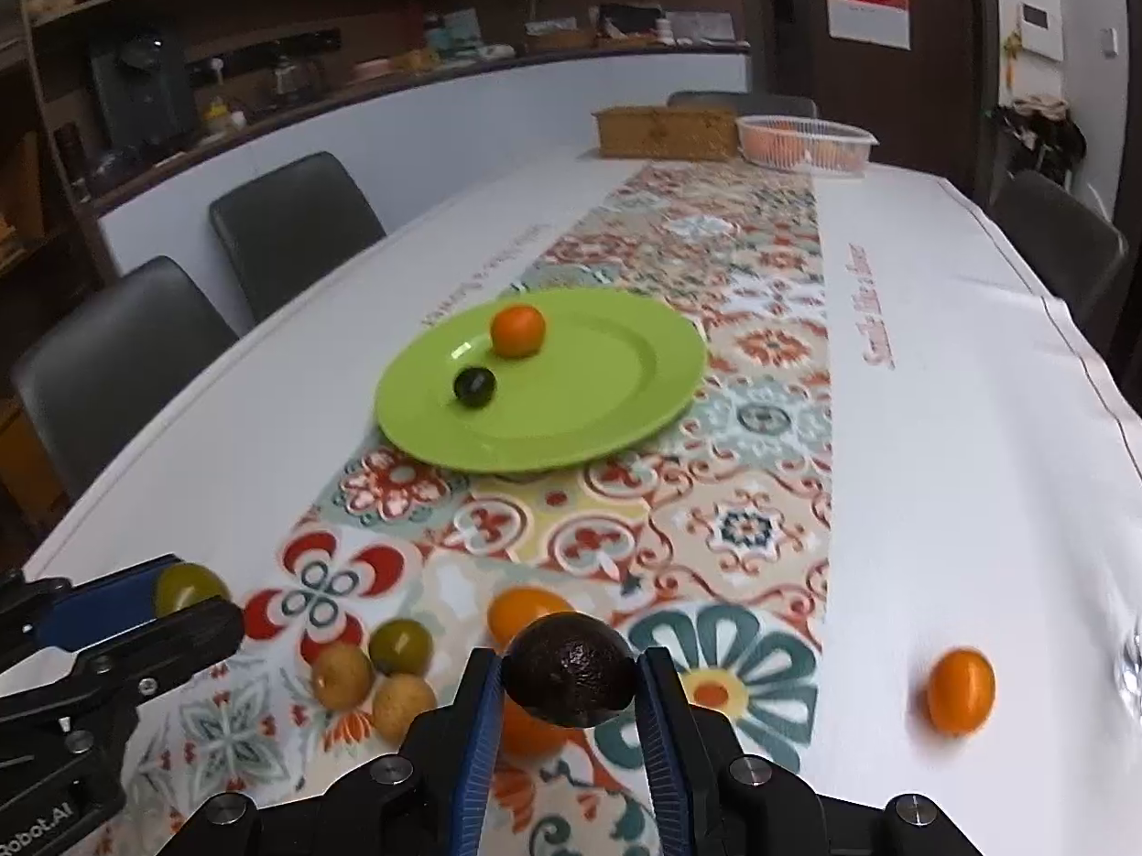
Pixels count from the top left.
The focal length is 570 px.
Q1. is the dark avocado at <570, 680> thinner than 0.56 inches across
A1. No.

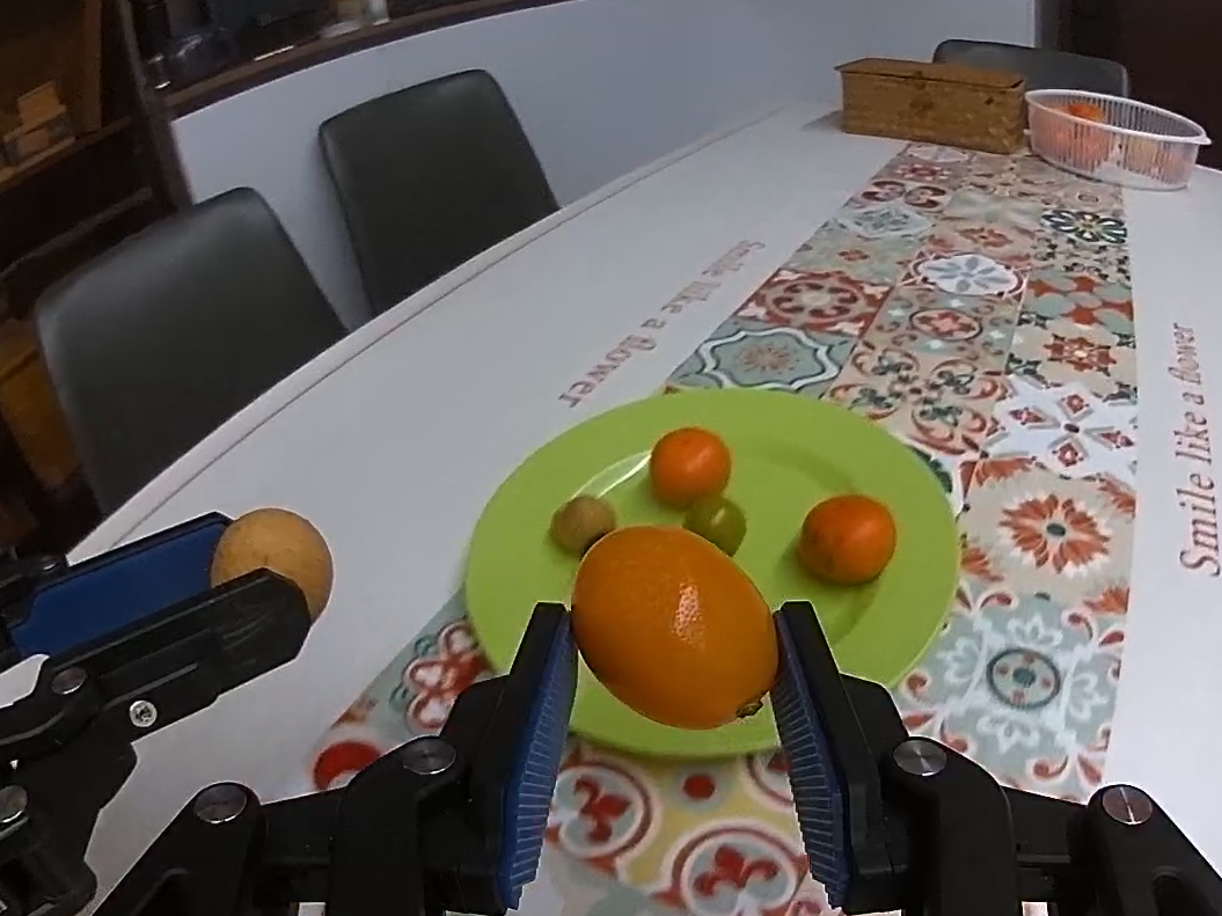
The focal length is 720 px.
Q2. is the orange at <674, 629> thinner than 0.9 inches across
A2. No.

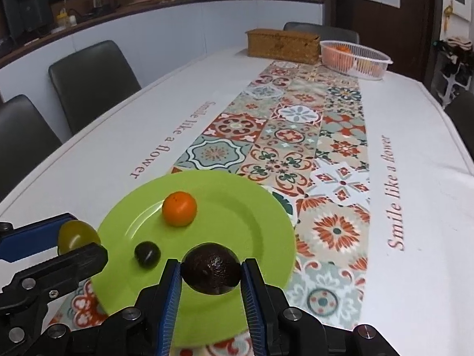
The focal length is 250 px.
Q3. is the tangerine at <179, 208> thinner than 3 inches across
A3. Yes.

